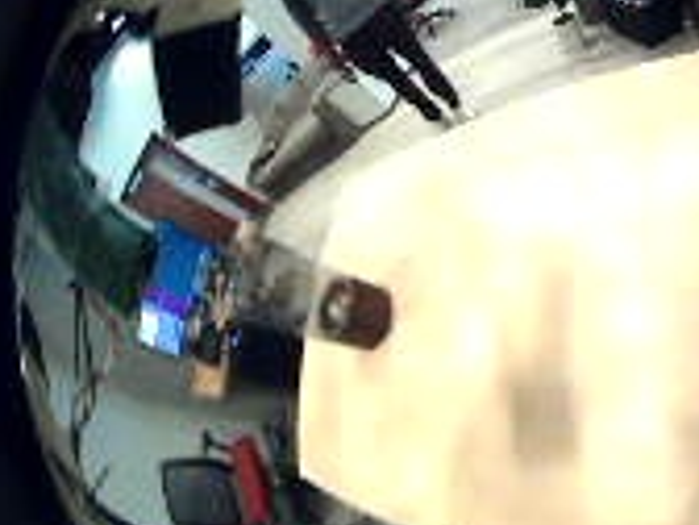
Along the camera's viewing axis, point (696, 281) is 7.0 inches out.
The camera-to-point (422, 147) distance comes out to 28.3 inches.
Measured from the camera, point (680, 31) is 30.6 inches away.
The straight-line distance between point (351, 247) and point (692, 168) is 28.0 inches.
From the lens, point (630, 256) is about 10.0 inches away.
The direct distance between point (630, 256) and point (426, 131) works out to 85.9 inches.
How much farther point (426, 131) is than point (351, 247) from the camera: 55.8 inches.
